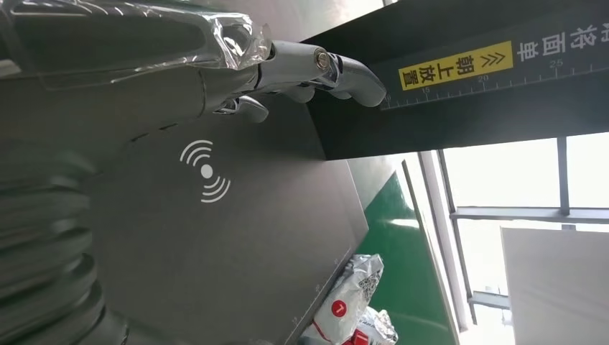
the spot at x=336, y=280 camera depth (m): 0.404
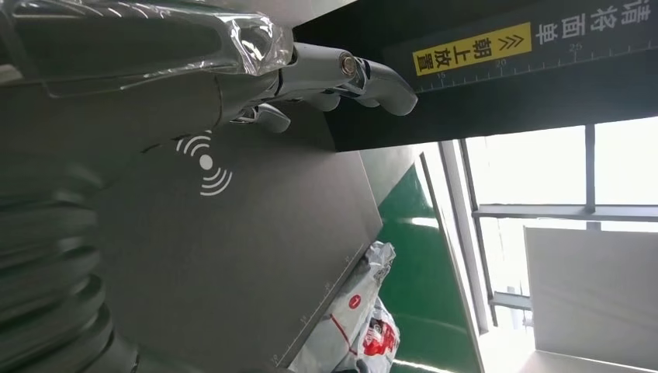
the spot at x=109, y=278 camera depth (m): 0.199
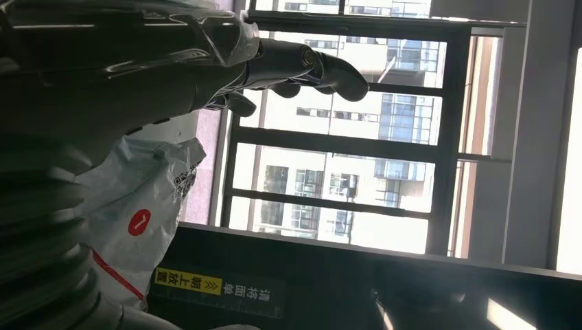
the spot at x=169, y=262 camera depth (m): 0.384
